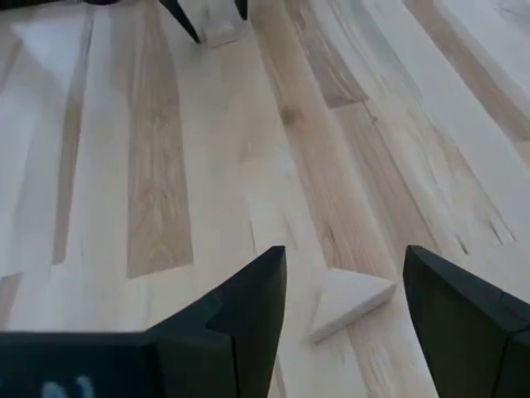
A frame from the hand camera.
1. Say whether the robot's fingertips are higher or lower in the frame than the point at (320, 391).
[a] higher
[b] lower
a
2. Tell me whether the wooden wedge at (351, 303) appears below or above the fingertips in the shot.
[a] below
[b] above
a
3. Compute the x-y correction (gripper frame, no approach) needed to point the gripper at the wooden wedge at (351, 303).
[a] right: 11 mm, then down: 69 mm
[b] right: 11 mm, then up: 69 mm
a
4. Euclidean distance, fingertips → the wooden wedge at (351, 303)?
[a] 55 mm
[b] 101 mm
b
